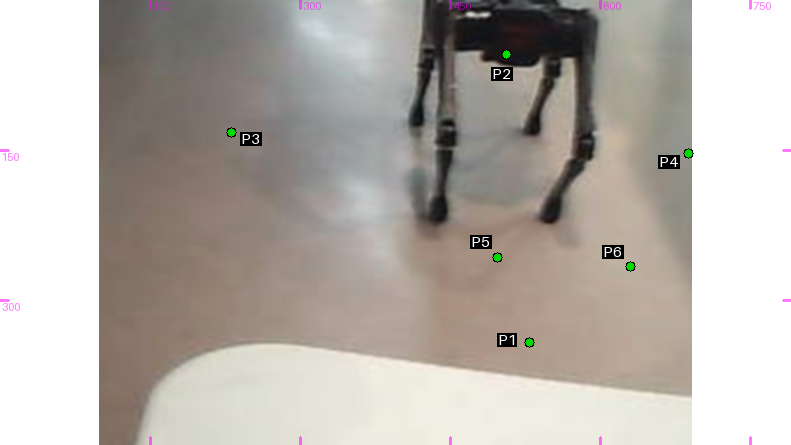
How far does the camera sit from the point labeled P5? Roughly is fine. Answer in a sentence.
The distance from the camera to the point labeled P5 is 2.0 m.
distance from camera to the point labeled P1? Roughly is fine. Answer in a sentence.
The camera's distance to the point labeled P1 comes out to 1.8 m.
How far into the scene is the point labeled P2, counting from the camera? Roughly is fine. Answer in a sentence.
The point labeled P2 has a depth from the camera of 2.0 m.
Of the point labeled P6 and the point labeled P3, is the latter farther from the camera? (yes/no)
yes
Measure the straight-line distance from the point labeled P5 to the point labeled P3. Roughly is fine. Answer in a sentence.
The distance of the point labeled P5 from the point labeled P3 is about 0.8 m.
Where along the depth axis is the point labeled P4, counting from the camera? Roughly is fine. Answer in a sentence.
The point labeled P4 is at a depth of 2.6 m.
